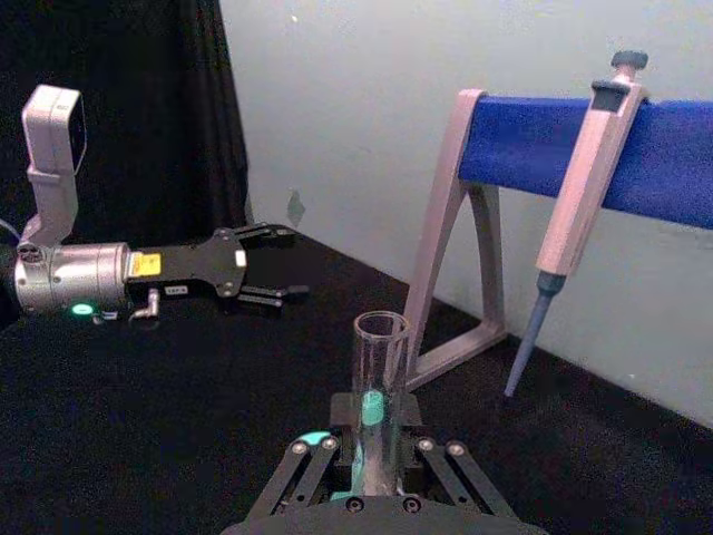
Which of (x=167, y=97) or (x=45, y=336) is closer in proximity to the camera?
(x=45, y=336)

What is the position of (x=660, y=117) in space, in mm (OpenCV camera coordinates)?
(180, -88, 256)

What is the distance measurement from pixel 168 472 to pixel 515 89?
471 millimetres

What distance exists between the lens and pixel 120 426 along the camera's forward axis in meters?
0.387

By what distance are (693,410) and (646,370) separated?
0.046 m

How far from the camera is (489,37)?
450 mm

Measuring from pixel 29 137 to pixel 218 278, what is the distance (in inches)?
6.36

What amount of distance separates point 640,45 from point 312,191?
547 mm

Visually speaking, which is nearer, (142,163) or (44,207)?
(44,207)

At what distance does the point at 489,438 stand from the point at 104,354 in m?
0.416

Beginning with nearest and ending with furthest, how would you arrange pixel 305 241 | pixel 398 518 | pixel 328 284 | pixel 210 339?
pixel 398 518
pixel 210 339
pixel 328 284
pixel 305 241

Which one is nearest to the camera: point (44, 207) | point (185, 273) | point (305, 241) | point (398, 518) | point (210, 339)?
point (398, 518)

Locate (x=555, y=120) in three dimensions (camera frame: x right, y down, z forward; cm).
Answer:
(14.1, -10.3, 30.6)

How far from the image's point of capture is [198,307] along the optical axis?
58.9cm

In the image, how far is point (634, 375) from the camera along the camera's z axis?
1.372 feet

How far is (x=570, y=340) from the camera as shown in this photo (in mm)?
461

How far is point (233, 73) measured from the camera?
909 mm

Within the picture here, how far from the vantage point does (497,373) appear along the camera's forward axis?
0.448 metres

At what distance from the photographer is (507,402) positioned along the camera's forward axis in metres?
0.407

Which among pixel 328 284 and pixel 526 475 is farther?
pixel 328 284

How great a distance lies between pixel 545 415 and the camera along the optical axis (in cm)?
39.2

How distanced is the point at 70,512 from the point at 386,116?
54.0cm

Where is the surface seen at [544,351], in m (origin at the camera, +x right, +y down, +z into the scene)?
(0.209, 0.092, 0.481)
